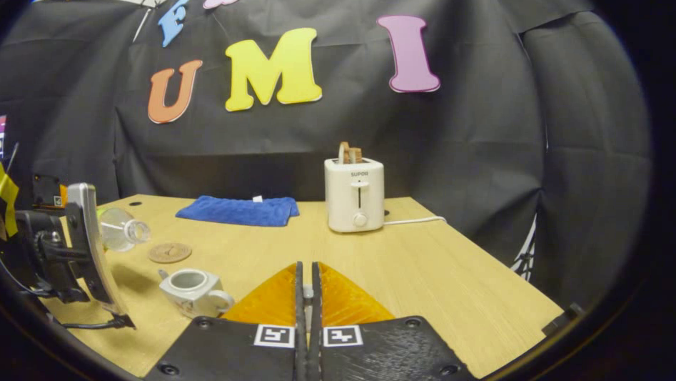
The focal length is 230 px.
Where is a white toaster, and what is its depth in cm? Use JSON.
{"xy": [354, 194], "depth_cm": 45.3}
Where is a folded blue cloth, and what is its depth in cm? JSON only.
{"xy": [238, 210], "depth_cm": 61.4}
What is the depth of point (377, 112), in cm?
63.3
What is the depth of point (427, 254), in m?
0.32
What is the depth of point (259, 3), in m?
0.72
